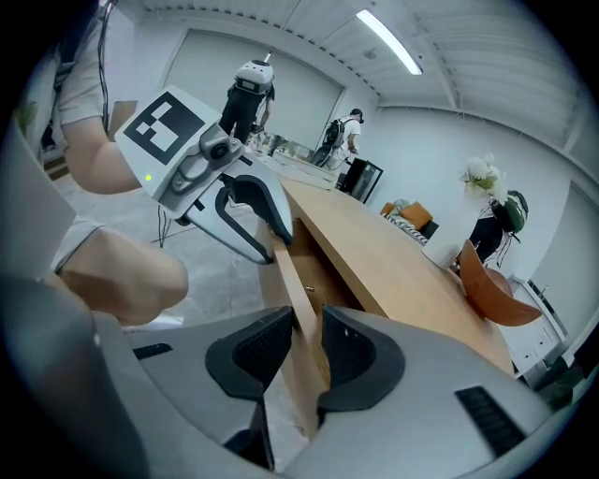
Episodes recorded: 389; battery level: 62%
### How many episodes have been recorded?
389 episodes have been recorded.

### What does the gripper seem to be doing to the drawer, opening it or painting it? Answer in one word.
Opening

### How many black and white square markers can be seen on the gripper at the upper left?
Just one

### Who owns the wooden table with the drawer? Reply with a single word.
Unknown

### How distant is the panel at pixel column 298, row 282 from the point at column 363, row 272? Use a full sentence.
As the crow flies, the point at column 363, row 272 to the panel at pixel column 298, row 282 is 0.066 meters.

